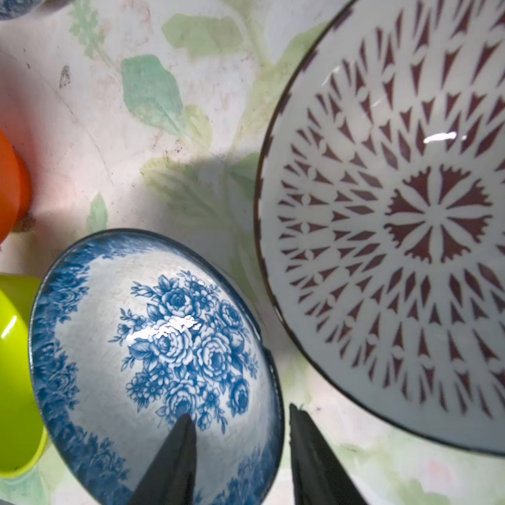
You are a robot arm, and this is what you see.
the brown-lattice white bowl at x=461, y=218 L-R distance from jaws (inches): 3.3 to the right
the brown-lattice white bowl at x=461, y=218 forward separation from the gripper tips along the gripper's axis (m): 0.039
